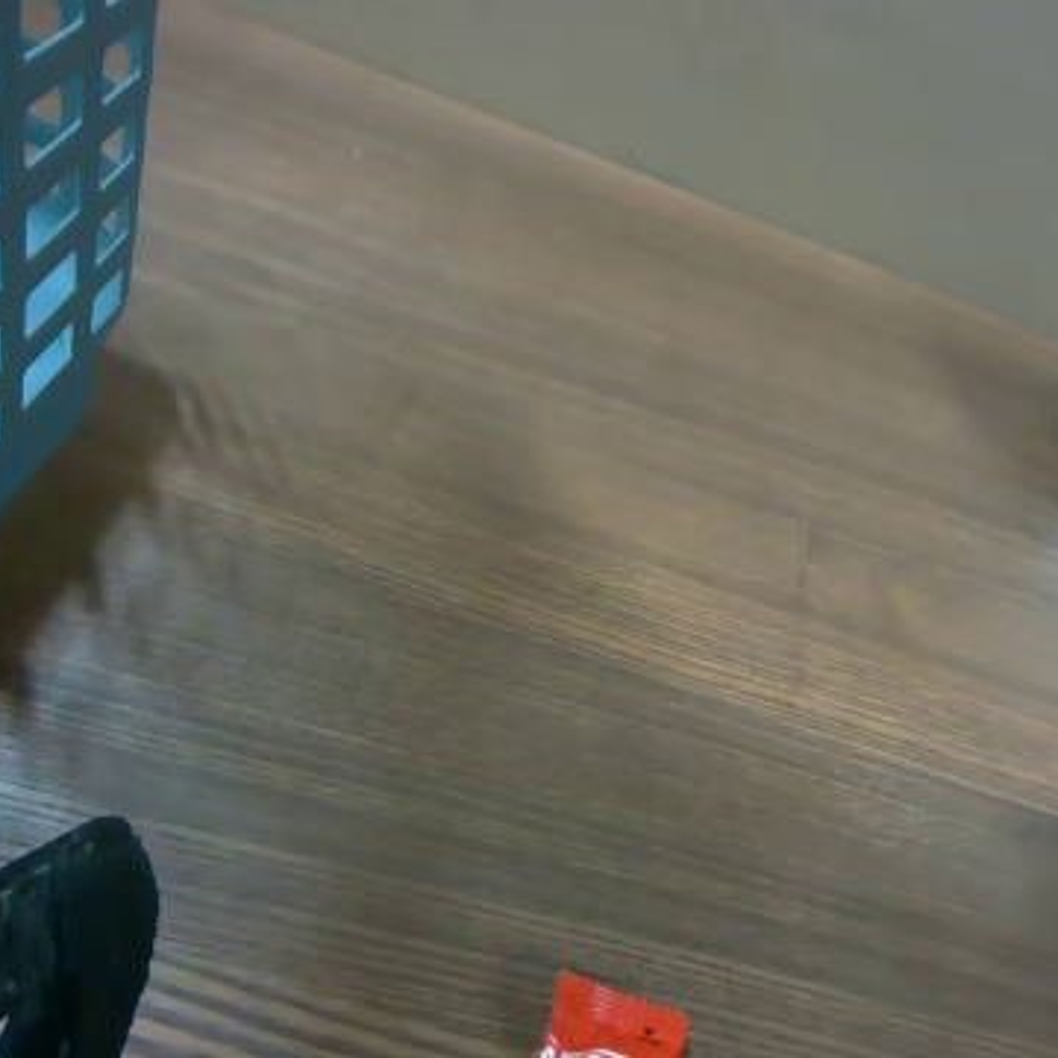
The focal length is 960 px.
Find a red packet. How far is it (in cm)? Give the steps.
Pixel: (609, 1012)
Endpoints: (553, 1015), (686, 1015)
Size in pixels = 686 − 553 = 133 px
Physical size ≈ 3.0 cm
Distance from the camera = focal length × physical size / size in pixels = 960 × 3.0 / 133 = 21.7 cm
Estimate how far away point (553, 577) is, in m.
0.321
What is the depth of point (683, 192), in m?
0.579
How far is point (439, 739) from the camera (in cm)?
26.4
